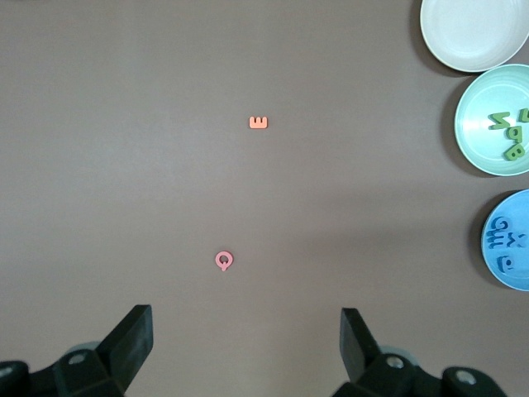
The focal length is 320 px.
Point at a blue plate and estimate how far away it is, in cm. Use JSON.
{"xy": [506, 231], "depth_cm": 60.9}
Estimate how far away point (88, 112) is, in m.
0.605
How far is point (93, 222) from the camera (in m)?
0.626
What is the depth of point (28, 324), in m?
0.648
